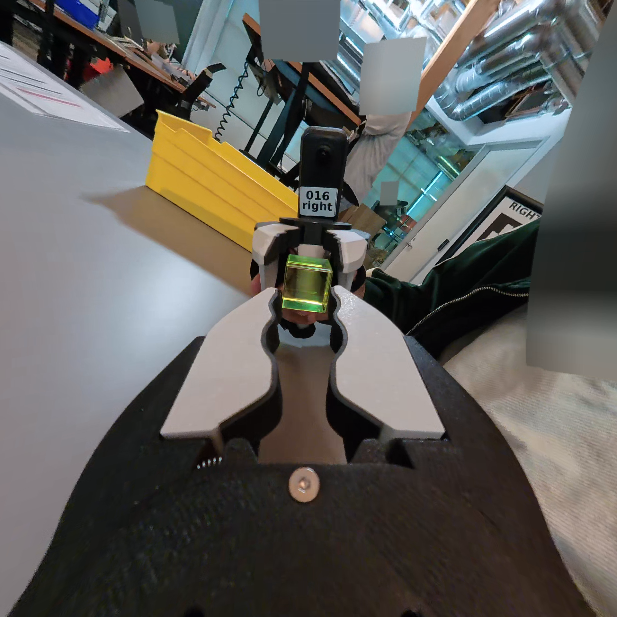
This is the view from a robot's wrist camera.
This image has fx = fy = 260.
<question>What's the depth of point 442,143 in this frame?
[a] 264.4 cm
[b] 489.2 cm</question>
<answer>b</answer>
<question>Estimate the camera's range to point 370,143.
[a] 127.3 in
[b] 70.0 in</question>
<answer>b</answer>
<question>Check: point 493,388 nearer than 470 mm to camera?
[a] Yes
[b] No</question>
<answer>a</answer>
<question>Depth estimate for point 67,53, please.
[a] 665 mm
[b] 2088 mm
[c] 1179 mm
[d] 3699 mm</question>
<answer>b</answer>
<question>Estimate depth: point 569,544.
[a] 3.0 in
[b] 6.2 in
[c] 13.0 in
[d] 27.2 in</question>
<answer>b</answer>
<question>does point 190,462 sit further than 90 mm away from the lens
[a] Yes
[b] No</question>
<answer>b</answer>
